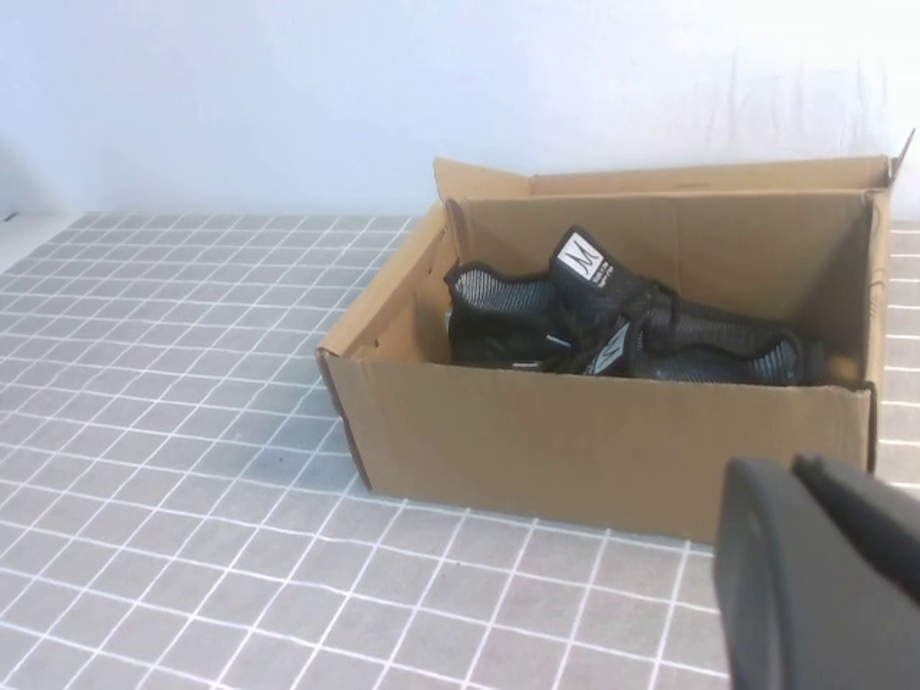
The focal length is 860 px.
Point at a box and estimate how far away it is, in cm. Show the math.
Pixel: (575, 433)
Endpoints: (318, 354), (883, 349)
Span in the image = sqrt((883 - 318)^2 + (354 - 349)^2) = 565 px
Real span ≈ 32.1 cm
Depth = focal length * real span / span in the image = 860 * 32.1 / 565 = 48.9 cm
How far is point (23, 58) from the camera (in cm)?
107.1
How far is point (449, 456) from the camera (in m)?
0.558
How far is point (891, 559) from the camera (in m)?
0.091
